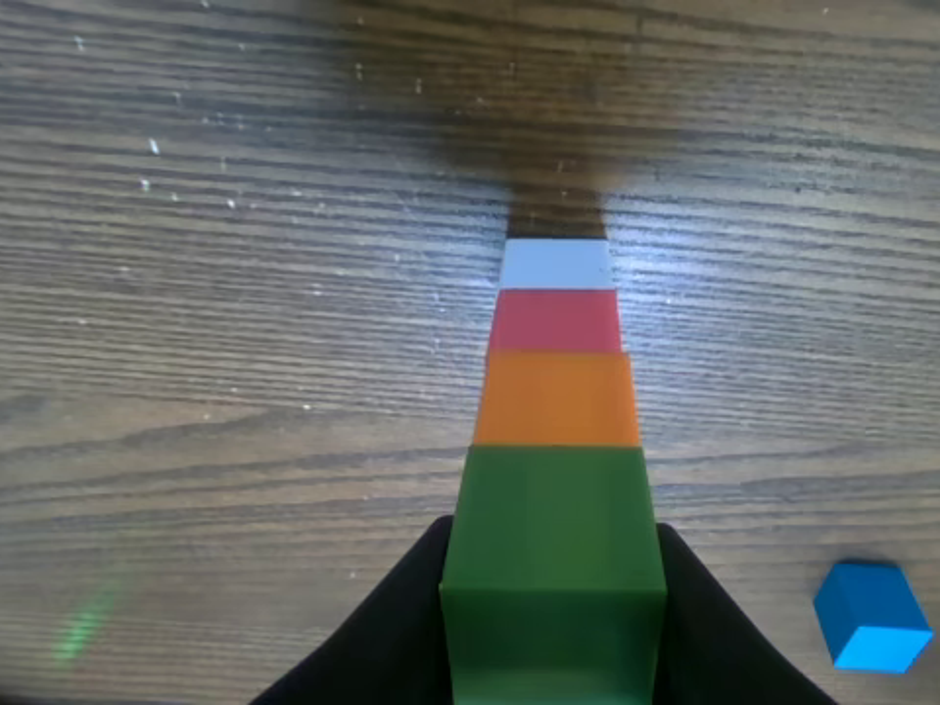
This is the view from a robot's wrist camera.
<question>Is it wrong to say that the red cube at pixel (557, 320) sits left of the blue cube at pixel (872, 615) from the camera's point of view?</question>
<answer>No.</answer>
<question>Turning the picture a quarter turn clockwise, is the red cube at pixel (557, 320) then above or below the blue cube at pixel (872, 615)?</question>
<answer>Above.</answer>
<question>Pulled directly away from the camera, would the white cube at pixel (557, 263) lead the way ahead of the blue cube at pixel (872, 615)?</question>
<answer>No.</answer>
